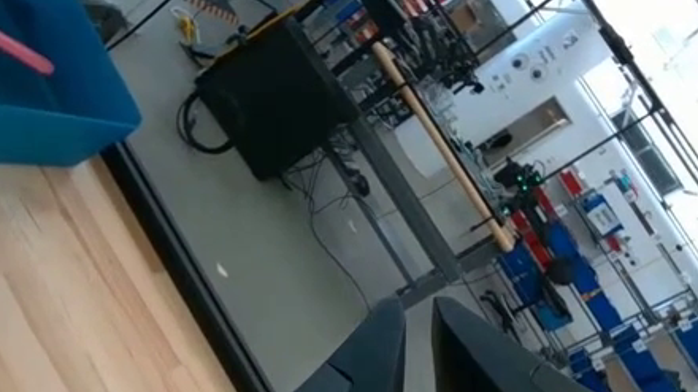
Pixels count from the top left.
The in-plane displacement between the gripper axis and the blue bin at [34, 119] amounts to 230 millimetres left and 6 millimetres up.
Seen from the camera, the blue bin lies at a depth of 328 millimetres.
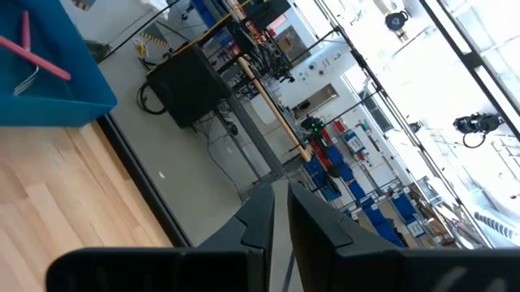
Seen from the camera, the blue bin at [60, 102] lies at a depth of 325 millimetres.
